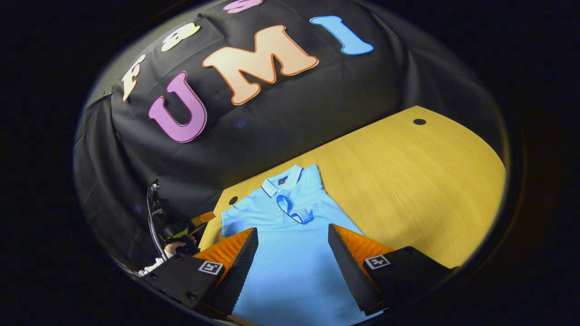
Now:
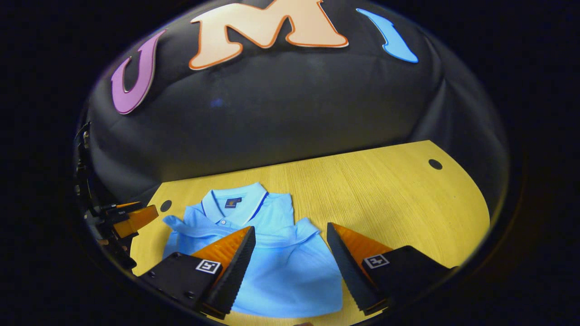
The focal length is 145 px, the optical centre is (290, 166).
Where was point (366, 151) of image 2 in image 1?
[363, 129]
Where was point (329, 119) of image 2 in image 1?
[328, 115]
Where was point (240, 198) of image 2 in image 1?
[286, 176]
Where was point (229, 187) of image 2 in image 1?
[277, 173]
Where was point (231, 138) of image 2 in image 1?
[272, 141]
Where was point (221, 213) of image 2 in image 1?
[277, 187]
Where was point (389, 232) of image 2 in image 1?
[381, 171]
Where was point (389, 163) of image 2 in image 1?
[380, 132]
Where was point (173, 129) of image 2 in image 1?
[230, 144]
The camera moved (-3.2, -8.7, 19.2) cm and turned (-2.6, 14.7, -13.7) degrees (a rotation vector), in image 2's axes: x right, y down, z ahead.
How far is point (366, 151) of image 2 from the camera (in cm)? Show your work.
Match in image 1: (363, 129)
Lens distortion: too large to triangulate
Depth ≈ 39.3 cm
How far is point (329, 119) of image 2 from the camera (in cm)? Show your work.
Match in image 1: (328, 115)
Lens distortion: too large to triangulate
Depth ≈ 33.2 cm
